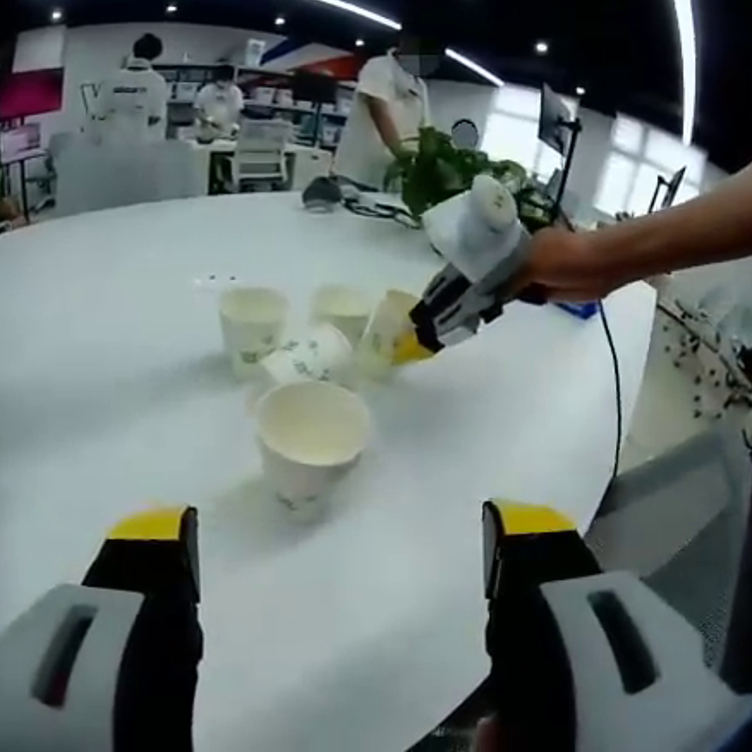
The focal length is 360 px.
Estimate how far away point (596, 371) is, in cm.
53.8
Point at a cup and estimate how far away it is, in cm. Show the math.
Pixel: (315, 424)
Edge pixels: (261, 451), (363, 451)
Apparent size = 363 - 261 = 102 px
Actual size: about 6.2 cm
Depth = focal length * actual size / apparent size = 360 * 6.2 / 102 = 21.9 cm
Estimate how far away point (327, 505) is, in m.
0.286
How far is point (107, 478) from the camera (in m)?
0.259
